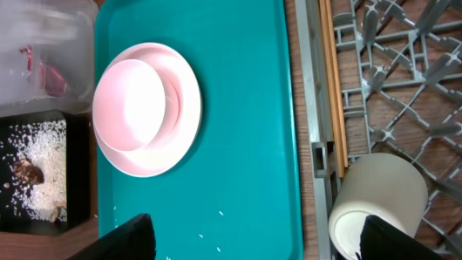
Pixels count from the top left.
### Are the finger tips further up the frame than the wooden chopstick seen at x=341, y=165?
No.

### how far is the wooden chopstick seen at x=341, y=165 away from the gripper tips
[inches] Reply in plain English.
Looks like 8.5 in.

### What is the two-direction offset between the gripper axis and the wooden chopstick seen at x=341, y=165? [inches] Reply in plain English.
Go 3.4 in right and 3.4 in down.

